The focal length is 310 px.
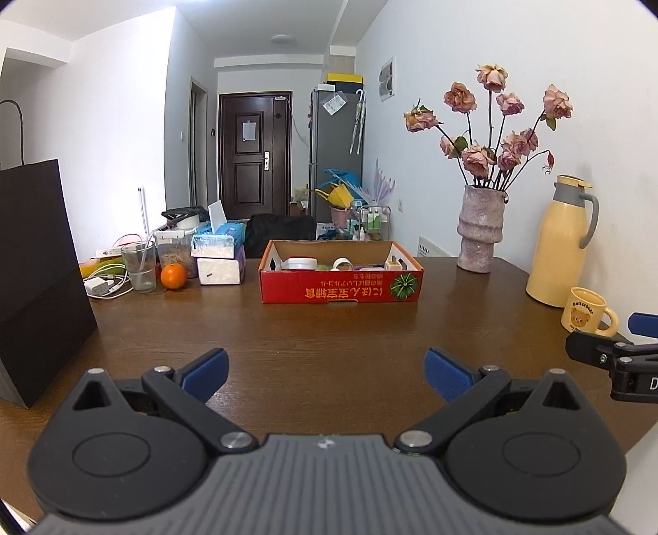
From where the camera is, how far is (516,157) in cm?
60.9

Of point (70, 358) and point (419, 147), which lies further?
point (419, 147)

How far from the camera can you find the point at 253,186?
4.821 meters

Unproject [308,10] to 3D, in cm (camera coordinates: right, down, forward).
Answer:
(-20.9, -283.9, 239.4)

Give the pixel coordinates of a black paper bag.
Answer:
(37,280)

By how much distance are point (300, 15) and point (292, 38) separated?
0.757 meters

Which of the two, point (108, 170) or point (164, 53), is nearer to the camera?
point (164, 53)

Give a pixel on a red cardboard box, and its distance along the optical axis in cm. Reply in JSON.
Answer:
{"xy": [341, 284], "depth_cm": 61.2}

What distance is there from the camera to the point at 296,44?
3.414 metres

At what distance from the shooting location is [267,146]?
461.5cm

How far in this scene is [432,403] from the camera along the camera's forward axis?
0.362m

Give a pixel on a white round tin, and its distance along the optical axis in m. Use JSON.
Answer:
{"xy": [302, 264], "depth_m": 0.577}

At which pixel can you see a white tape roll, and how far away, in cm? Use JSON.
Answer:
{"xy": [341, 262], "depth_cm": 73.7}

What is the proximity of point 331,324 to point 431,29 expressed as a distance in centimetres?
188.3

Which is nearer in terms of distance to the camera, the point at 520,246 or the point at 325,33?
the point at 520,246

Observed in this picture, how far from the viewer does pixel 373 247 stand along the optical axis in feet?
2.721

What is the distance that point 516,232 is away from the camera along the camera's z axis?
0.976m

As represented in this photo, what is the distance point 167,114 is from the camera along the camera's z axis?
2404 mm

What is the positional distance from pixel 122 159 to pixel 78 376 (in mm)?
2908

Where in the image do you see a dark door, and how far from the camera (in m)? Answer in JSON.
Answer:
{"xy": [255, 152], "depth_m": 4.621}

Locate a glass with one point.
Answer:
[140, 266]

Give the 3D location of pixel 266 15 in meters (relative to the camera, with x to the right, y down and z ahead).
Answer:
(-0.688, -2.900, 2.487)

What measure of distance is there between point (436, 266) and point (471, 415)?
839 mm
